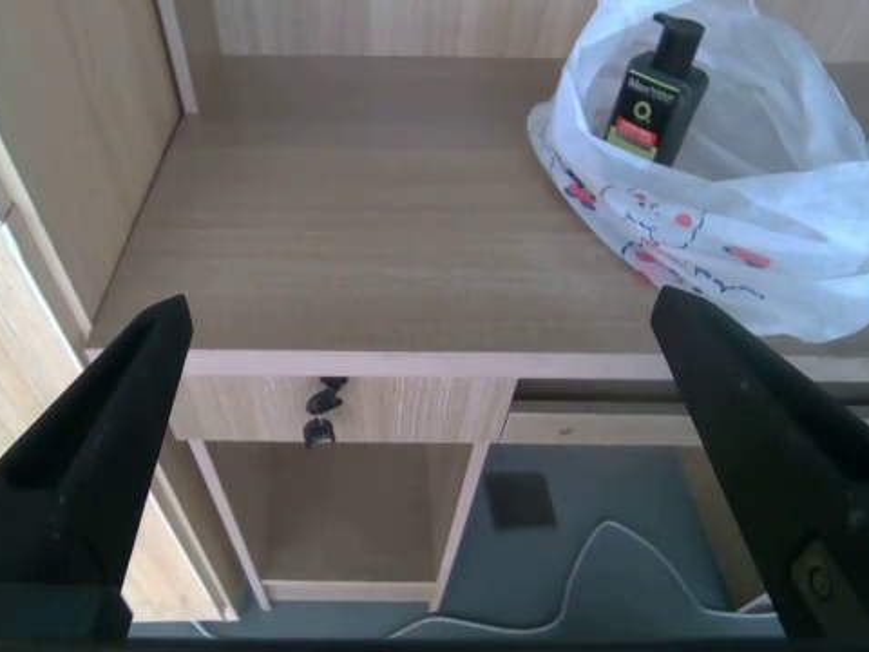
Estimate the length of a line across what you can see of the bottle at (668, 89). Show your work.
Actual span ≈ 6.6 cm
Endpoints: (627, 70), (698, 103)
Apparent span = √((698 − 627)² + (103 − 70)²) = 78 px
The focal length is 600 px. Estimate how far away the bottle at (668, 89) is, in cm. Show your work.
Depth = focal length × actual span ÷ apparent span = 600 × 6.6 ÷ 78 = 50.8 cm
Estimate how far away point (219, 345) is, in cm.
43.0
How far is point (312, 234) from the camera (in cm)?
51.0
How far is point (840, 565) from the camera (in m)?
0.076
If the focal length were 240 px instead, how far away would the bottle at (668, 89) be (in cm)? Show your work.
Depth = focal length × actual span ÷ apparent span = 240 × 6.6 ÷ 78 = 20.3 cm
